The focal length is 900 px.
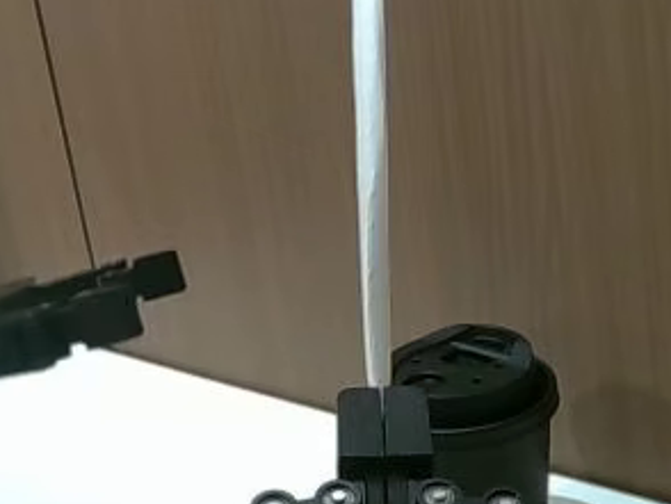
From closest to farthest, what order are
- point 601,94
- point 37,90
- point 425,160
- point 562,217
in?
point 601,94, point 562,217, point 425,160, point 37,90

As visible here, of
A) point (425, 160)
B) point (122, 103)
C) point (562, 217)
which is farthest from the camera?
point (122, 103)

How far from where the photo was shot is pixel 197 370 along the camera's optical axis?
28.39 inches

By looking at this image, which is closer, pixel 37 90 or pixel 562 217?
pixel 562 217

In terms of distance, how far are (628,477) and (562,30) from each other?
0.790 ft

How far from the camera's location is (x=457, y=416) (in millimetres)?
388

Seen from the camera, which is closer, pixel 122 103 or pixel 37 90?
pixel 122 103

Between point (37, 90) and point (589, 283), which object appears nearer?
point (589, 283)

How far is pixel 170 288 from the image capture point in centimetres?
37.8

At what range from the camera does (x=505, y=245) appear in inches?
19.29

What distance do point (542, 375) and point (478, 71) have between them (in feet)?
0.527

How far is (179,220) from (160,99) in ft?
0.303

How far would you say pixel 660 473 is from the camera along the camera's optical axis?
475mm

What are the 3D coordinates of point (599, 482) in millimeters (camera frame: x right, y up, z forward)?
(145, -127, 500)

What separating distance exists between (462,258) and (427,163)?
5.8cm

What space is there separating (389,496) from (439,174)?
362 millimetres

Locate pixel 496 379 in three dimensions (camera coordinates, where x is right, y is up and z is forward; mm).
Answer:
(70, -56, 397)

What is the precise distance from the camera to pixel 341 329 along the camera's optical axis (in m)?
0.597

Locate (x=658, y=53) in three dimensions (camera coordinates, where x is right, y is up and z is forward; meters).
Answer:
(0.145, 0.090, 0.401)

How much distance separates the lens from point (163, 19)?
609 millimetres

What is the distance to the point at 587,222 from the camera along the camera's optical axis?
1.487 ft

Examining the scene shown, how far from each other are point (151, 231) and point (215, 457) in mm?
198

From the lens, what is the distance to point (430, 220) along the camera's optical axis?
1.702 ft
